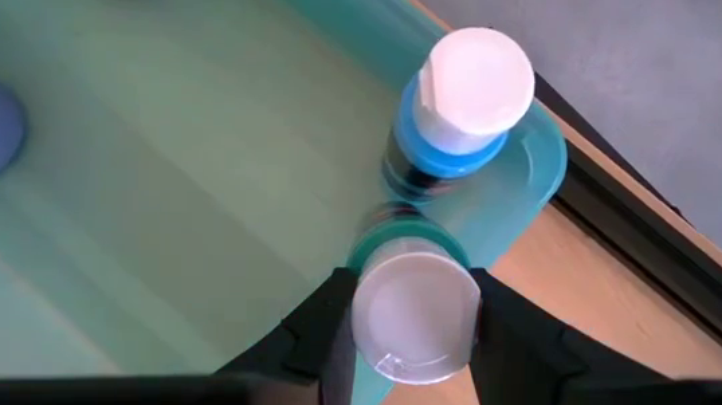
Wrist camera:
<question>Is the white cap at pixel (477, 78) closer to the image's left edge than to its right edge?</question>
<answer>No</answer>
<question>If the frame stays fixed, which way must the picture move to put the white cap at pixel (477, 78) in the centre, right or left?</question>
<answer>Left</answer>
